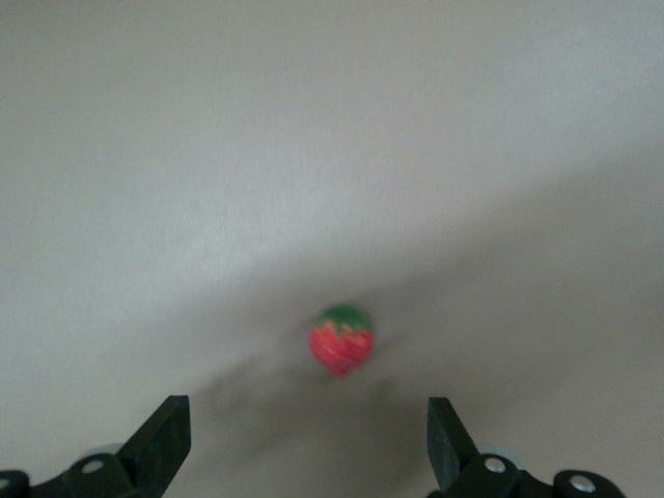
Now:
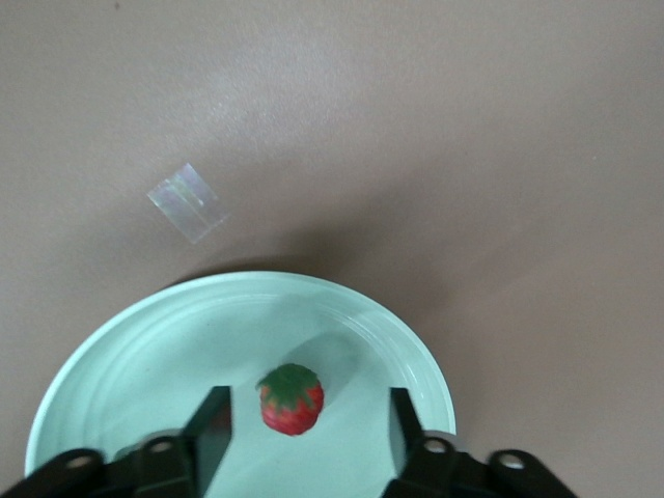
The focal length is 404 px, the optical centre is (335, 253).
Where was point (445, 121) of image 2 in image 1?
[64, 384]
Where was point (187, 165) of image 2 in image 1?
out of view
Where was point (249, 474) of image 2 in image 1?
out of view
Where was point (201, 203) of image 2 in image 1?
out of view
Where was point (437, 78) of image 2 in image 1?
[60, 343]
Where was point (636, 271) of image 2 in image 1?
out of view
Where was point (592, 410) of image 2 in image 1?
out of view
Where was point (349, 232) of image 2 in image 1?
out of view
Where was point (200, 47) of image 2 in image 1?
out of view
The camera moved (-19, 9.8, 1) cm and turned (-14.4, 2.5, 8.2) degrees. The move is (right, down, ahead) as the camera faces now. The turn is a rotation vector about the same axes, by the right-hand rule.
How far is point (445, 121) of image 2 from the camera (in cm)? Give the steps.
Same point in image 1: (64, 384)
Lens distortion: small
Without the rotation = (64, 384) rotated by (14.4, -2.5, -8.2) degrees = (69, 317)
Disparity in x = 69 − 445 = -376 px
Pixels from centre = 69 − 335 = -266 px
Depth = (focal length × move right − pixels from centre × move ahead) / disparity = (404 × (-19) − (-266) × 1) / (-376) = (-7676 − (-266)) / (-376) = -7410 / (-376) = 19.7 cm
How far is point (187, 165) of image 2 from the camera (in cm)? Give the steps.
Same point in image 1: out of view, so can't triangulate
Depth ≈ 18.0 cm
